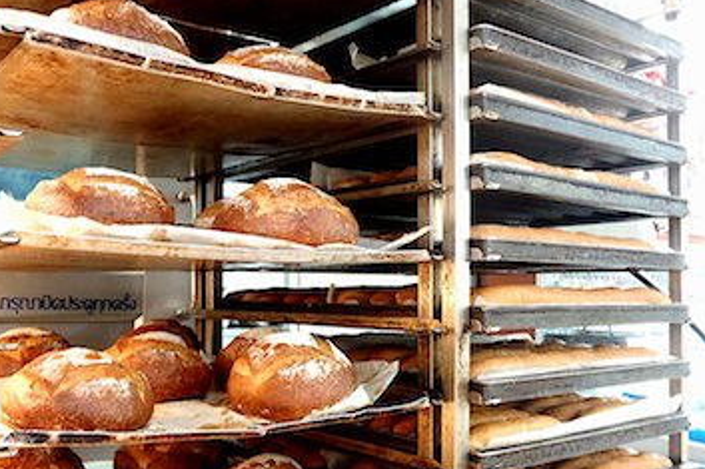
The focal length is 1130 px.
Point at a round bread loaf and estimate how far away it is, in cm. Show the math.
Pixel: (76, 394)
Opposite edges: (0, 392), (152, 396)
Span in the image = √((152 - 0)² + (396 - 392)²) = 152 px
Real span ≈ 16.9 cm
Depth = focal length × real span / span in the image = 1130 × 16.9 / 152 = 125.6 cm
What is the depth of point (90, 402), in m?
1.25
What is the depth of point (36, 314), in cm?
176.1
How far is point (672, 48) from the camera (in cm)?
171.9
